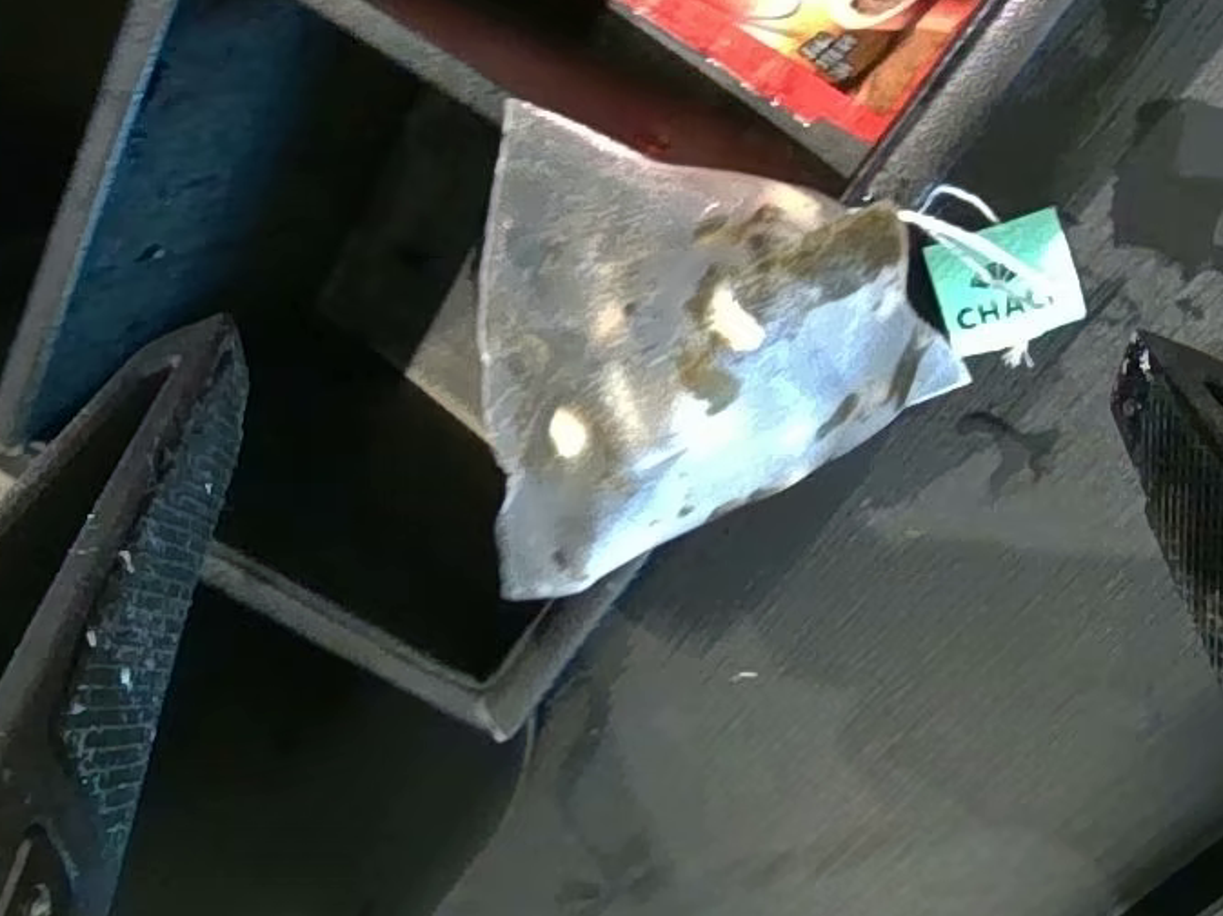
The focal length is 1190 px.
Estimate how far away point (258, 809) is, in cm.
18.2
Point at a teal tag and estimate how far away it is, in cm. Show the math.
Position in the image: (1007, 304)
Opposite edges: (940, 305), (1072, 265)
Size in the image = sqrt((1072 - 940)**2 + (305 - 265)**2) = 138 px
True size ~ 2.0 cm
Depth = focal length * true size / size in the image = 1190 * 2.0 / 138 = 17.2 cm
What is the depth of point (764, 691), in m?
0.230
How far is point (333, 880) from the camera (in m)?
0.193
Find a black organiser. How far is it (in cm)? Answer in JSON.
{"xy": [862, 804], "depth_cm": 23.2}
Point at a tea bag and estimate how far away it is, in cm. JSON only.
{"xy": [707, 344], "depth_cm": 10.5}
